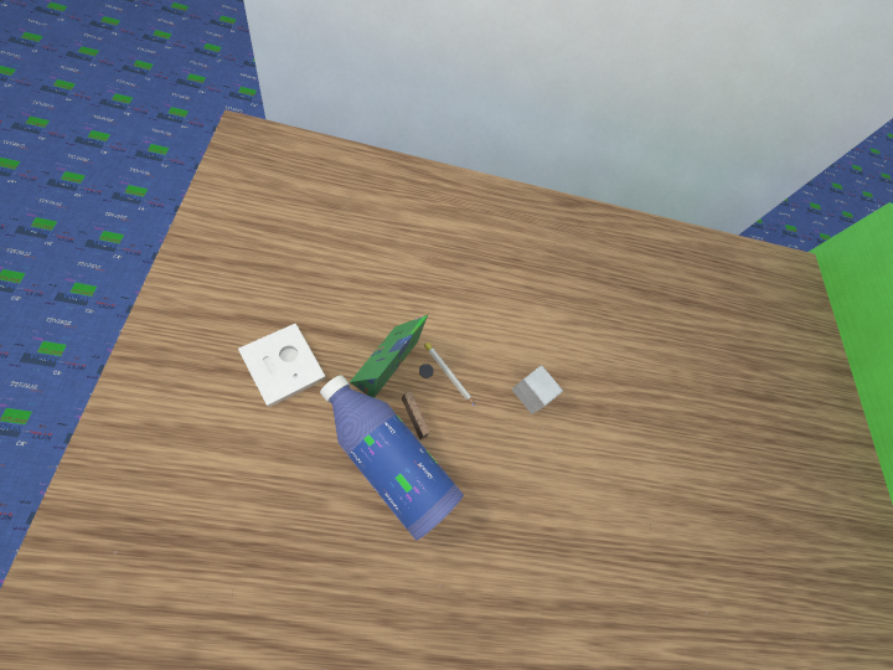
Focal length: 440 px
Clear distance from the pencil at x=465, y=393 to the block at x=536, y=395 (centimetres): 5.5
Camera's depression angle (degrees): 63
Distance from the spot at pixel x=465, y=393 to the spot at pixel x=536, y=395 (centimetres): 8.4
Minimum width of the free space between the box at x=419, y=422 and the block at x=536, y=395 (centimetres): 12.5
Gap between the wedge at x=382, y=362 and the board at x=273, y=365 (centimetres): 2.7
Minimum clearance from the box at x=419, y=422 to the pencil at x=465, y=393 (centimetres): 5.5
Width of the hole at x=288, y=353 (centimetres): 2.1
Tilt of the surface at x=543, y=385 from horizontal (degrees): 0
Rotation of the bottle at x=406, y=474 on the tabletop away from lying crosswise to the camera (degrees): 48
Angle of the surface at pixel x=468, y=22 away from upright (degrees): 0
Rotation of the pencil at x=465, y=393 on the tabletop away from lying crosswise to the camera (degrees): 52
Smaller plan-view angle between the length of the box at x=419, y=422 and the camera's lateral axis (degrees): 64
